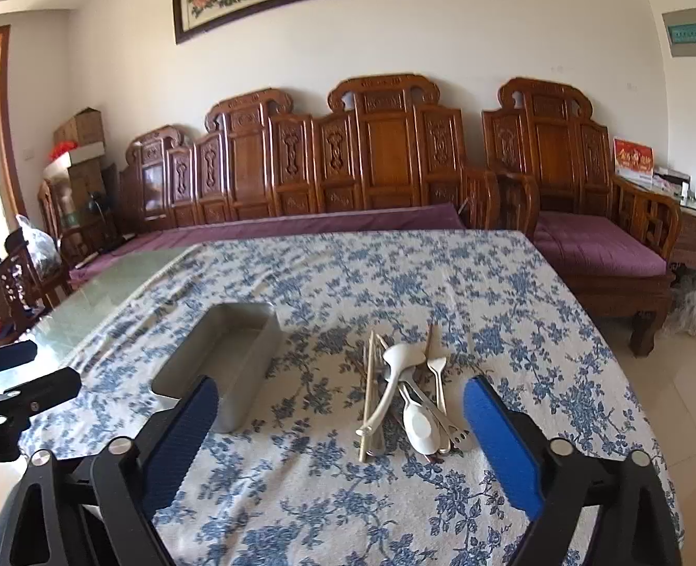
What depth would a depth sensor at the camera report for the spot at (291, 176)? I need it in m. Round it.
approx. 1.5 m
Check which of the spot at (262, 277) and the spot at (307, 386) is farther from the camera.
the spot at (262, 277)
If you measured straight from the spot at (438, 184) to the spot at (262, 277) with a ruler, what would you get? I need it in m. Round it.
approx. 1.0 m
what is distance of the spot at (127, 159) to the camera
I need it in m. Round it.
approx. 1.7 m
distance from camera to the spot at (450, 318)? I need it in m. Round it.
approx. 0.5 m
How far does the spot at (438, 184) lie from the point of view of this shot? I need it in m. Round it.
approx. 1.4 m
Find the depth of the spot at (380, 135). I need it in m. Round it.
approx. 1.4 m
